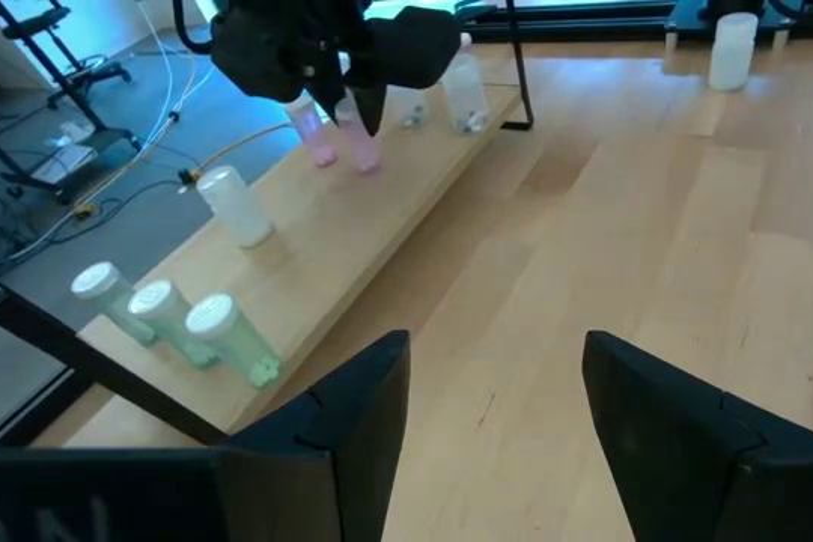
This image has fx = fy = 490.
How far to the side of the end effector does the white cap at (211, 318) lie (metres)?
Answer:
0.139 metres left.
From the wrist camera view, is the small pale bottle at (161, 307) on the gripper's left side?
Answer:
Yes.
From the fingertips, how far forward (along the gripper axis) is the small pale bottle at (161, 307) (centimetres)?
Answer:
16.3 centimetres.
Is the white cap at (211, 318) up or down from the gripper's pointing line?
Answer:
Down.
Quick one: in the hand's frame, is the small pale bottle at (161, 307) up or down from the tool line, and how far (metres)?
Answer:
0.059 metres down.
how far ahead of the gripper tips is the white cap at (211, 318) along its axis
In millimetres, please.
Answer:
138 millimetres.
